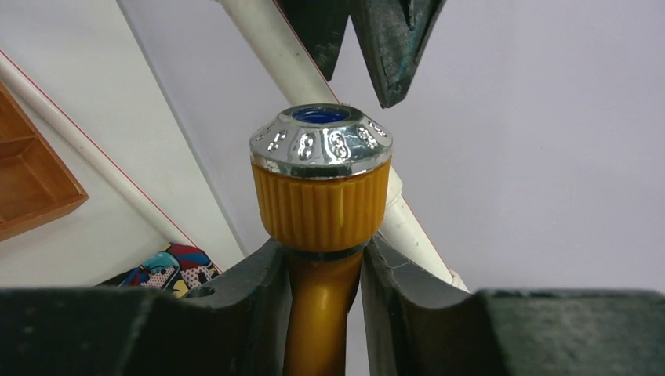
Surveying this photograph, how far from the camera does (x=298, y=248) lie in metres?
0.099

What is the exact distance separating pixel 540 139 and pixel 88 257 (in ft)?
2.032

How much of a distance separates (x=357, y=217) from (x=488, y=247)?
1.630 feet

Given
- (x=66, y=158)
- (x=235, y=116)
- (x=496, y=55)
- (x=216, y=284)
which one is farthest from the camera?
(x=235, y=116)

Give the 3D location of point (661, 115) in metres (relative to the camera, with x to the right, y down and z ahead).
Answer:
(0.420, -0.094, 0.428)

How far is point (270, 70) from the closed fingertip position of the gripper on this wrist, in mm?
96

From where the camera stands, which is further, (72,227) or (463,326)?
(72,227)

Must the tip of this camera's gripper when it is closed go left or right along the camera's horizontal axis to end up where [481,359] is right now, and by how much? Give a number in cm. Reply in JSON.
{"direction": "right", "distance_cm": 1.8}

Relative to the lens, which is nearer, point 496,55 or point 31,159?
point 31,159

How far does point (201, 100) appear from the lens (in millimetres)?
671

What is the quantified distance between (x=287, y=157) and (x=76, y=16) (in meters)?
0.711

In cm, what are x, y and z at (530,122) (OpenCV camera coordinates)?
(28.4, -9.5, 47.9)

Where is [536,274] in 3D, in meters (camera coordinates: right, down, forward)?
(0.309, 0.128, 0.505)

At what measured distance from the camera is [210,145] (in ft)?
2.223

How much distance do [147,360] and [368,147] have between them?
6.9cm

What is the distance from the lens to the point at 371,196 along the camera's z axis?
0.094 meters

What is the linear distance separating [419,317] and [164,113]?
0.705 metres

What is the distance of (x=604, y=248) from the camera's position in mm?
470

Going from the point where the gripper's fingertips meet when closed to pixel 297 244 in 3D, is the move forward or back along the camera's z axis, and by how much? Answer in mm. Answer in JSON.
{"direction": "back", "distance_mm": 52}

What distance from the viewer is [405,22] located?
151 mm

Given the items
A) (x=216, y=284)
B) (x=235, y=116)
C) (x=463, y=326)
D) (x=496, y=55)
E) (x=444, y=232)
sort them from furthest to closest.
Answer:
(x=235, y=116), (x=444, y=232), (x=496, y=55), (x=216, y=284), (x=463, y=326)

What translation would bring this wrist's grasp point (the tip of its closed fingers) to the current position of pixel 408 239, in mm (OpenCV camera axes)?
(53, 17, 76)

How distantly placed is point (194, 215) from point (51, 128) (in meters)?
0.233

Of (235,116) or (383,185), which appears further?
(235,116)

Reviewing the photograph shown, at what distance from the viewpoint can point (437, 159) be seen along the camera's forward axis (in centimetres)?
53.3

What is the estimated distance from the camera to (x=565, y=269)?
0.490 meters

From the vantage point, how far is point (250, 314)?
2.42 inches
